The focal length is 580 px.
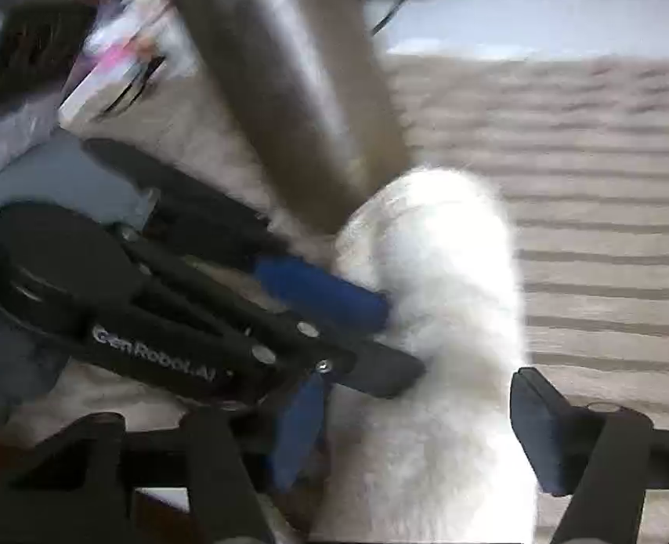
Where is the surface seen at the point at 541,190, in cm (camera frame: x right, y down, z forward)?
(9.3, -3.7, 25.1)

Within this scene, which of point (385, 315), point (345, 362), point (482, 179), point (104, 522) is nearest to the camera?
point (104, 522)

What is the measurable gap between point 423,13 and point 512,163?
186 millimetres

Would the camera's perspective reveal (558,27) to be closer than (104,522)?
No

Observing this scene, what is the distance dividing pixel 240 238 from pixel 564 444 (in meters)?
0.133

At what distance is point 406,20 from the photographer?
393mm

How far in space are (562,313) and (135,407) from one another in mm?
188

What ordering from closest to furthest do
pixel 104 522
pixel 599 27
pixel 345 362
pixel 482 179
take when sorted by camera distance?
pixel 104 522, pixel 345 362, pixel 482 179, pixel 599 27

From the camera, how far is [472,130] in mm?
291

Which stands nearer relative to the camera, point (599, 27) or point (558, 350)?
point (558, 350)

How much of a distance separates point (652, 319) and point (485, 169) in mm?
112

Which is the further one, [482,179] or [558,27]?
[558,27]

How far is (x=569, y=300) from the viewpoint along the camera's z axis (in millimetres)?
213

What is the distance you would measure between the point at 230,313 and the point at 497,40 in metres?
0.276

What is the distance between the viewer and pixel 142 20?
1.552ft

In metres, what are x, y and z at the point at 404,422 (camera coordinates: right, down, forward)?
(0.020, 0.044, 0.168)

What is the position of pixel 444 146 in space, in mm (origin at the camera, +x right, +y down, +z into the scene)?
(56, -64, 290)

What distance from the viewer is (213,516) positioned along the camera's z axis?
65 mm

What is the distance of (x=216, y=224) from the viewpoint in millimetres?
192

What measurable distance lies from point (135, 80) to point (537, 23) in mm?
326

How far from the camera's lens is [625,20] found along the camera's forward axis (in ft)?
1.032

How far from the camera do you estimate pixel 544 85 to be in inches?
11.61

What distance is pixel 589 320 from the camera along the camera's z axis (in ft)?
0.672
